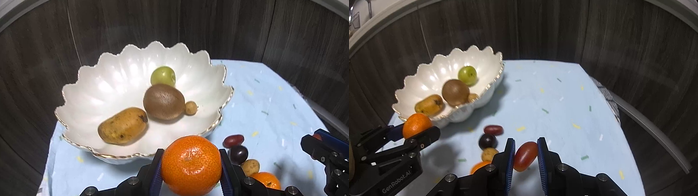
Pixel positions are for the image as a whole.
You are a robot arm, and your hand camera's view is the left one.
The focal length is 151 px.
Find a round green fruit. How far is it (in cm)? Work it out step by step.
Location: (163, 76)
Edge pixels: (151, 75), (175, 77)
Size in the image = √((175 − 151)² + (77 − 75)²) = 24 px
Physical size ≈ 4.4 cm
Depth = focal length × physical size ÷ size in the image = 151 × 4.4 ÷ 24 = 27.7 cm
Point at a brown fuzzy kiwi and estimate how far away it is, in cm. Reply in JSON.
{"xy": [164, 102], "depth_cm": 20.7}
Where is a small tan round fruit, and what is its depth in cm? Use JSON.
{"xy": [191, 108], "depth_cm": 23.4}
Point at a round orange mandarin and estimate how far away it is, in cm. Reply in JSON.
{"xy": [191, 165], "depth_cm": 8.8}
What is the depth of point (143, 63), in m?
0.315
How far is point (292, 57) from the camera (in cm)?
36.7
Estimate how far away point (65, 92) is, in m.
0.188
